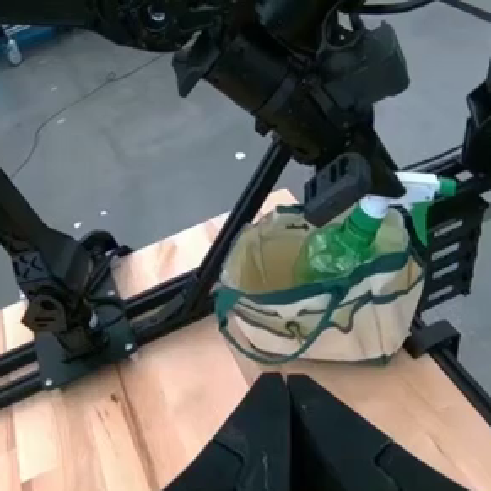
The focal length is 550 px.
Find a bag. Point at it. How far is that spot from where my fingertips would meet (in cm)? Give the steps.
Where the fingertips would meet: pixel (288, 404), depth ≈ 11.0 cm
Bag: pixel (339, 319), depth ≈ 52.8 cm
Forward = object depth - fingertip depth = 52.8 - 11.0 = 41.8 cm
Right of the fingertips ≈ 8.9 cm
Down from the fingertips ≈ -0.9 cm
Total distance = √(forward² + right² + down²) = √(41.8² + 8.9² + (-0.9)²) = 42.7 cm
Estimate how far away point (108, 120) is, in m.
3.096
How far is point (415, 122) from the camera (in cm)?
243.4
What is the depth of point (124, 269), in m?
0.816
